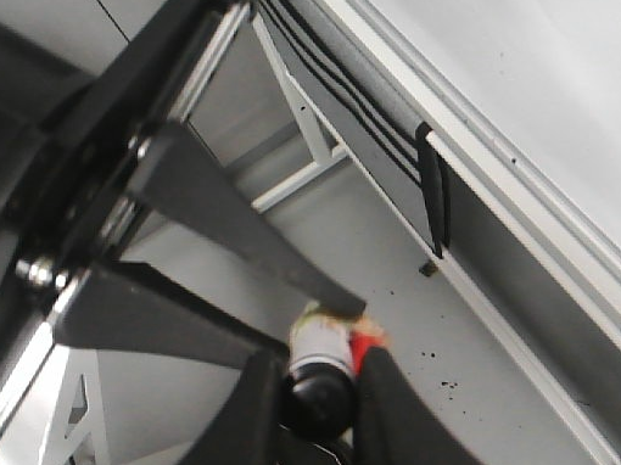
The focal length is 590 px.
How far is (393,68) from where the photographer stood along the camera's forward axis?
1.520ft

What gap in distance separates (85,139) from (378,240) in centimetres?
115.5

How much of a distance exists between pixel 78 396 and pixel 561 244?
42.3 cm

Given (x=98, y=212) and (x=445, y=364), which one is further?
(x=445, y=364)

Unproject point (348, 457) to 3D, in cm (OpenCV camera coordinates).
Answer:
(6.6, 38.6, 102.7)

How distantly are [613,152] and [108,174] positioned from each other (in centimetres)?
21.5

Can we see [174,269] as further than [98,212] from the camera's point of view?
Yes

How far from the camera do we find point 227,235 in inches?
6.08

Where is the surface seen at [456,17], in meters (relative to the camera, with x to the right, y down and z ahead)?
(0.079, -0.116, 0.323)

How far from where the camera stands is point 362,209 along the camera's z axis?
132.3 cm

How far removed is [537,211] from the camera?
382mm

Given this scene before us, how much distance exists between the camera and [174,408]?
124.4cm

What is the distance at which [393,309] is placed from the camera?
1208 mm

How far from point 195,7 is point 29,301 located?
0.091m

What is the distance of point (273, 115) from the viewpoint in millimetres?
1306

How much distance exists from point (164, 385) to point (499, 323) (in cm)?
81.7

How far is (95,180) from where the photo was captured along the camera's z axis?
0.164 meters

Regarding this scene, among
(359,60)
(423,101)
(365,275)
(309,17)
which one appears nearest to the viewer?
(423,101)

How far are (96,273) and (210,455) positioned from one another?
0.080 m

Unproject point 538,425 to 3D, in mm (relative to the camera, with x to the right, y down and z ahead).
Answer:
(397, 336, 1037)

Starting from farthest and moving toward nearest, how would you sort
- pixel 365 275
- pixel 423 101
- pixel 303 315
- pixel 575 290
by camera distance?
pixel 365 275 → pixel 423 101 → pixel 575 290 → pixel 303 315

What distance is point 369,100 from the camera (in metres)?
0.568
